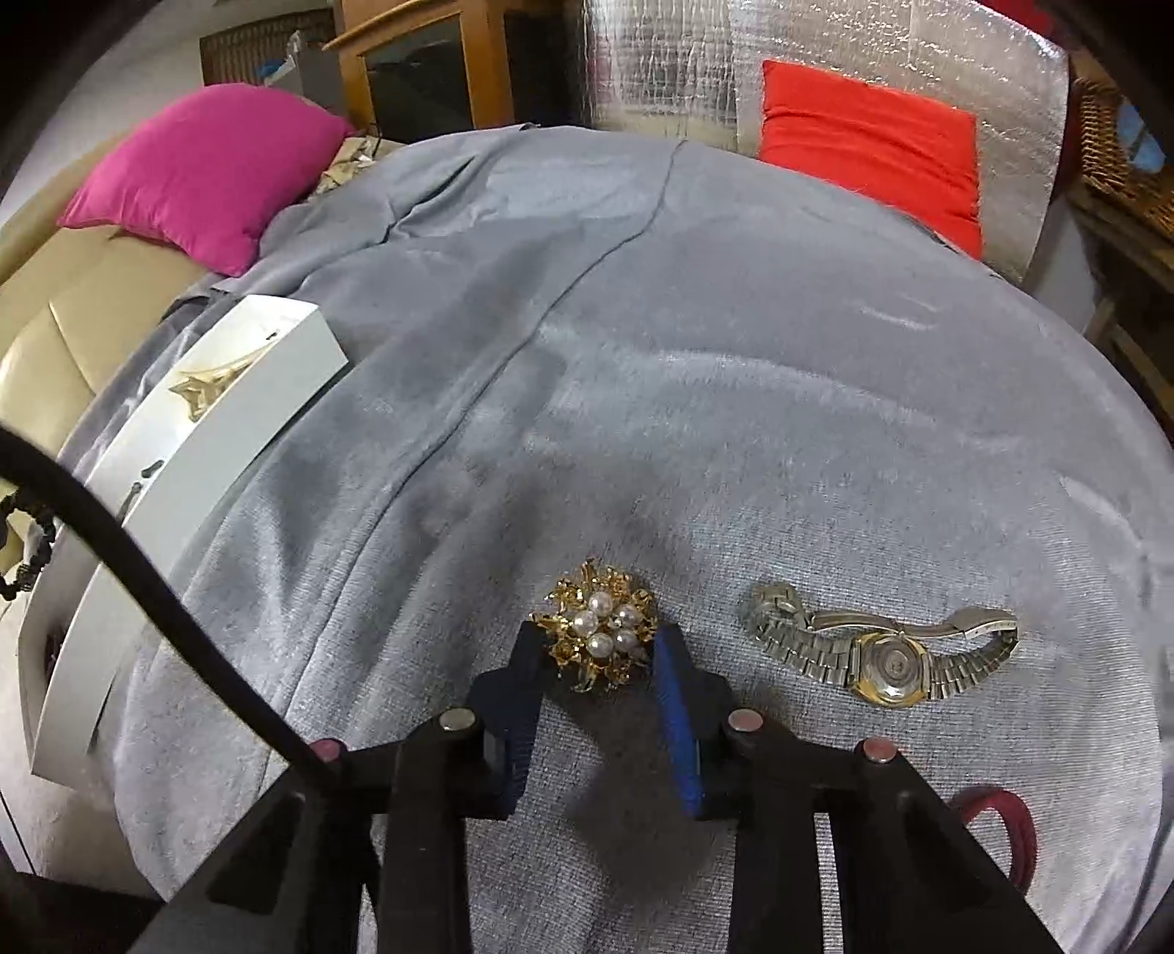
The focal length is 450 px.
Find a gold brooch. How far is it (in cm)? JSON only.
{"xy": [601, 627], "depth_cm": 12.1}
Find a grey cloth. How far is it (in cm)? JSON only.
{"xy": [703, 369], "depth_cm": 20.5}
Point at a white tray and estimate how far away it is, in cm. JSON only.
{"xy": [226, 435], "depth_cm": 16.2}
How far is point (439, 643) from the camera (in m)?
0.128
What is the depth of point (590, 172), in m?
0.400
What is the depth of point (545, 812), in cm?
9.9
